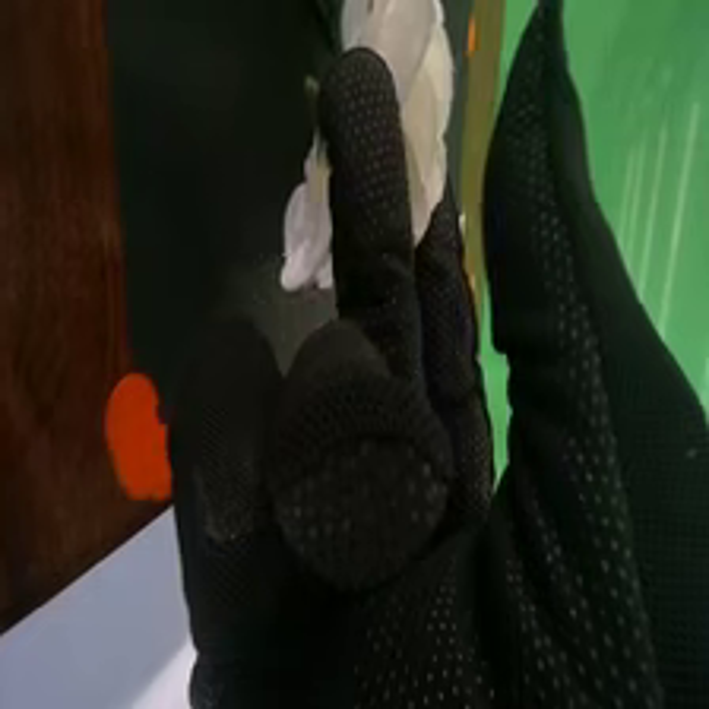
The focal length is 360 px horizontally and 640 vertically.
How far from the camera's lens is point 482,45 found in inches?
14.45

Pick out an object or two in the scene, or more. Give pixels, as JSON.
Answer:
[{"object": "white petals", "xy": [425, 144]}]
